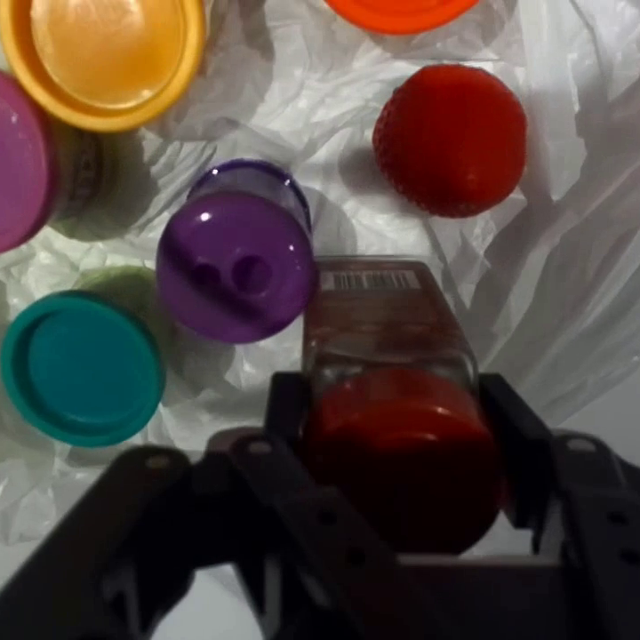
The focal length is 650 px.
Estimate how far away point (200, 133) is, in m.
0.218
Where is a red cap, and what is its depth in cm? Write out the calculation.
Pixel: (397, 443)
Edge pixels: (337, 385), (491, 525)
Span in pixels = sqrt((491 - 337)**2 + (525 - 385)**2) = 208 px
True span ~ 4.4 cm
Distance = focal length * true span / span in pixels = 650 * 4.4 / 208 = 13.8 cm
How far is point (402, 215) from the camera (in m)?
0.224
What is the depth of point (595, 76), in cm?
19.3
